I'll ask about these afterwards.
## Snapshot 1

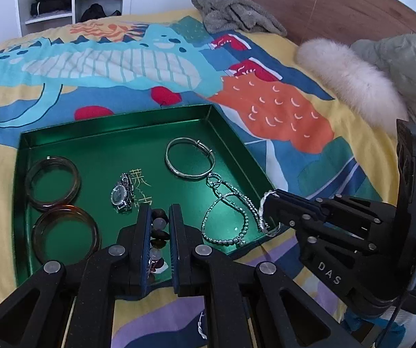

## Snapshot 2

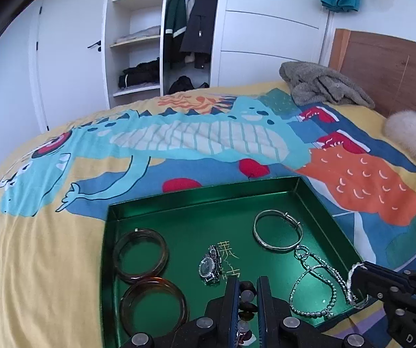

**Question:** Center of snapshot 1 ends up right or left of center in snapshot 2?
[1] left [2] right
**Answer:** 2

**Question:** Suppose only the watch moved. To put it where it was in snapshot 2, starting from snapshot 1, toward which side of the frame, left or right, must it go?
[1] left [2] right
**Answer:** 2

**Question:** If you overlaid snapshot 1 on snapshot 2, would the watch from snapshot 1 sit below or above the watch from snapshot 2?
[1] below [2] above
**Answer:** 2

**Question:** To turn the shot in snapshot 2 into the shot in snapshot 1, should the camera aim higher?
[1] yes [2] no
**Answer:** 2

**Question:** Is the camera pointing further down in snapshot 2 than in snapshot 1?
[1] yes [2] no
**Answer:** 2

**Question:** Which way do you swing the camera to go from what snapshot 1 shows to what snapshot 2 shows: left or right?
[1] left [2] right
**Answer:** 1

